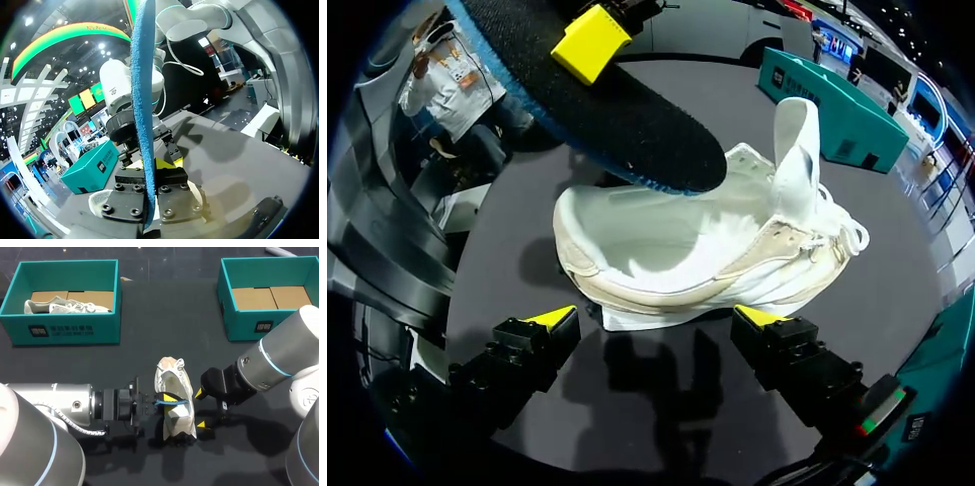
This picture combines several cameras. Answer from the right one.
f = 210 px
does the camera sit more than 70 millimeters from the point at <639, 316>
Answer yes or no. Yes
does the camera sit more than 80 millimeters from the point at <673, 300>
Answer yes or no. Yes
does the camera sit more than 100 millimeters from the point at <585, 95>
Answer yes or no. No
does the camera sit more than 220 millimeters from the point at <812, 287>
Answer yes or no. No
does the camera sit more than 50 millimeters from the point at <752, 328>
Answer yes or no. Yes
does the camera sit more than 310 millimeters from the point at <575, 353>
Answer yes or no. No
